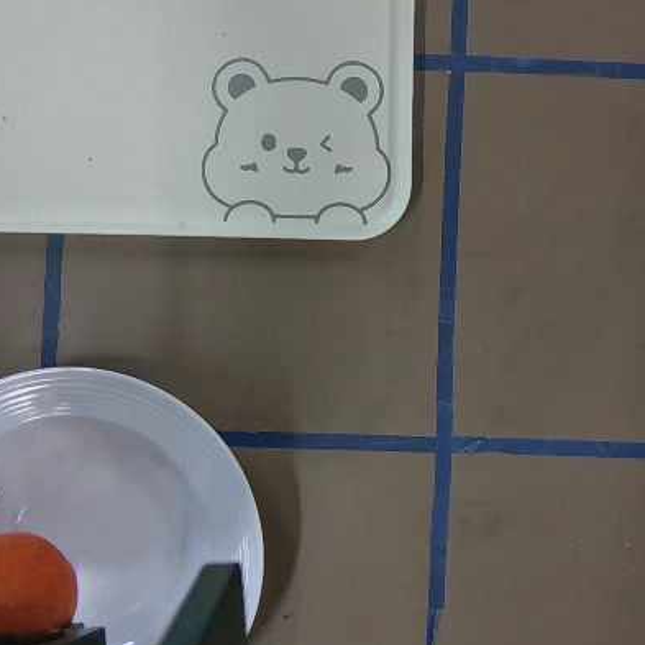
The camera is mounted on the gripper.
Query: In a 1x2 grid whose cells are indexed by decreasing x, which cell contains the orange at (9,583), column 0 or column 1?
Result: Column 1
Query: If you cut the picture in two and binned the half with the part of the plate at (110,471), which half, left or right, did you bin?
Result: Left
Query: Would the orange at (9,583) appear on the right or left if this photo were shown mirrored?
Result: Right
